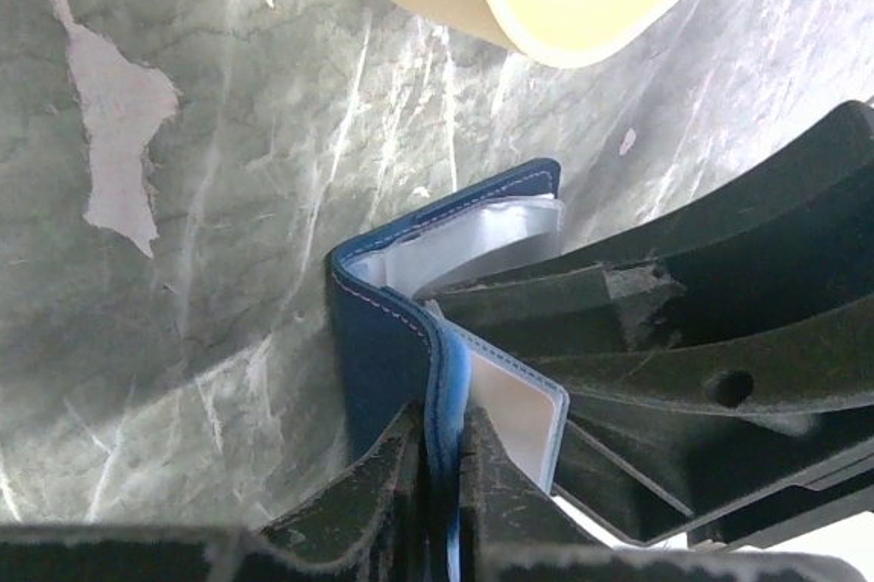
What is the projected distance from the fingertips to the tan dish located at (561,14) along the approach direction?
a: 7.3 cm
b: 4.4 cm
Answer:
b
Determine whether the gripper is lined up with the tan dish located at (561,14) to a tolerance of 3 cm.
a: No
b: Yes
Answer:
a
